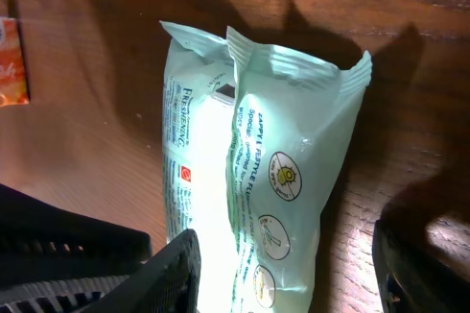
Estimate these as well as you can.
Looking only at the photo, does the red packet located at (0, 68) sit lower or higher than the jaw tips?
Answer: higher
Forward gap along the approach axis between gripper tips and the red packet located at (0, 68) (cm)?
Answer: 18.8 centimetres
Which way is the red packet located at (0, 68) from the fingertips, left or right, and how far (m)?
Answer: 0.237 metres left
